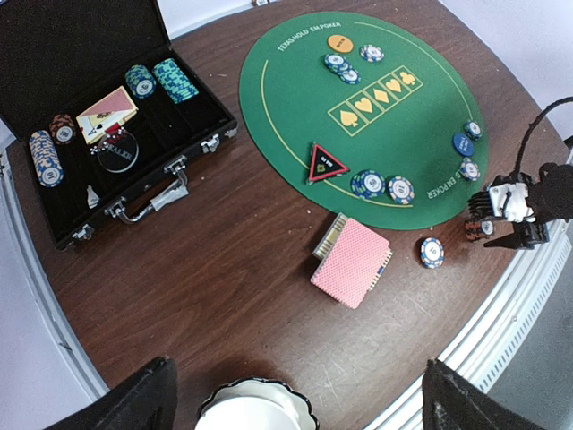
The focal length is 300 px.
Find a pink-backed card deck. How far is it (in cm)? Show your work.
Position in the image: (351, 262)
Edge pixels: (327, 293), (369, 229)
Span in the image = sqrt((369 - 327)**2 + (293 - 229)**2) = 77 px
Physical span ~ 9.7 cm
Distance from the camera = focal length * physical span / span in the image = 300 * 9.7 / 77 = 37.8 cm
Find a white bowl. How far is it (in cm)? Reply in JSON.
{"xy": [255, 413], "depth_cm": 26.4}
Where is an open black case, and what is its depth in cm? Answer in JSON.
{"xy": [99, 117], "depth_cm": 36.7}
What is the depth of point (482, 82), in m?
0.560
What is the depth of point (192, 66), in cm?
44.6
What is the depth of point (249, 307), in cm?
36.5
